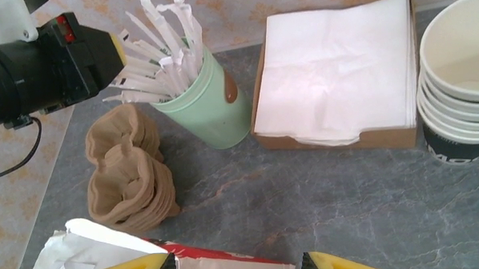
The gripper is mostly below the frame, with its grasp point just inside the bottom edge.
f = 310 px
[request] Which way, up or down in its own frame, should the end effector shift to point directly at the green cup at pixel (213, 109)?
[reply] Go down.
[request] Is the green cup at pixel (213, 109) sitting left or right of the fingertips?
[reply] Left, as far as I can tell.
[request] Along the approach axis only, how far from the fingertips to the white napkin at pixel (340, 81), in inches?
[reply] I'd say 13.9 inches.
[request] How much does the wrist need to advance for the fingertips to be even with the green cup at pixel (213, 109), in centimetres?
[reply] 34.2 centimetres in the pointing direction.
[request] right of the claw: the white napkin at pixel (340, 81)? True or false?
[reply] true
